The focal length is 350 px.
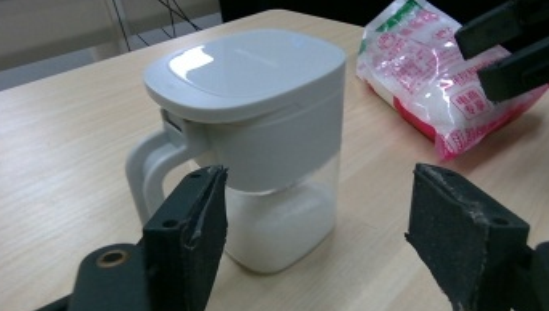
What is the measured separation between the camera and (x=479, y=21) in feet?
0.79

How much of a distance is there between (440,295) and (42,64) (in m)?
1.92

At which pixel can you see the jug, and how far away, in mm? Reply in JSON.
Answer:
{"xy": [249, 132], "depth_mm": 143}

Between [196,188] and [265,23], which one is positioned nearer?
[196,188]

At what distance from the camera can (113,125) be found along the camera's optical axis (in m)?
0.36

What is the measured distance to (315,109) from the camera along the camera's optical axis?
0.492ft

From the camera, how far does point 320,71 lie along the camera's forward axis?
14.8cm

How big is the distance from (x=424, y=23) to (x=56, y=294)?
0.39m

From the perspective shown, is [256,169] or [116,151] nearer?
[256,169]

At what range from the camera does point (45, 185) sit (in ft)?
0.94

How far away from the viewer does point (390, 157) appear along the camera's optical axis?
280 mm

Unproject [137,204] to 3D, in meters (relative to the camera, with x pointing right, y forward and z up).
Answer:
(-0.064, 0.167, -0.023)

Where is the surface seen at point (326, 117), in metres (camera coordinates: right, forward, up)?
(0.024, 0.157, 0.017)

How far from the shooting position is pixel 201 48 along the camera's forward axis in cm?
18.0

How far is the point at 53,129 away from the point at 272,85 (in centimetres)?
31.0

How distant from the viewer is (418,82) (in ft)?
0.97

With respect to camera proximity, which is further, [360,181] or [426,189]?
[360,181]

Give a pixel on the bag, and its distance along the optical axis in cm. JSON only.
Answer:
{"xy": [424, 74], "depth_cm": 29.5}

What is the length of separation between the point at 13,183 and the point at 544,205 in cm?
40.2
